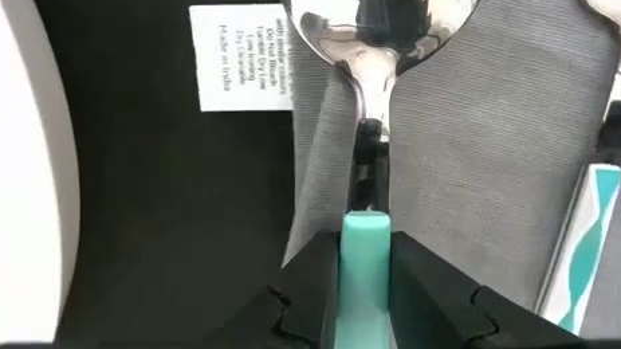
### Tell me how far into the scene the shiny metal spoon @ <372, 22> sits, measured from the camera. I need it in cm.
8

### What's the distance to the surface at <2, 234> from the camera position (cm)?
13

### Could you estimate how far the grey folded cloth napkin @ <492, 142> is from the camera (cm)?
10

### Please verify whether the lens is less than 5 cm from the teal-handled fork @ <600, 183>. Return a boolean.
false

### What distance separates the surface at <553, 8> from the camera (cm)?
9

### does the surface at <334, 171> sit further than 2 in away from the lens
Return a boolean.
true

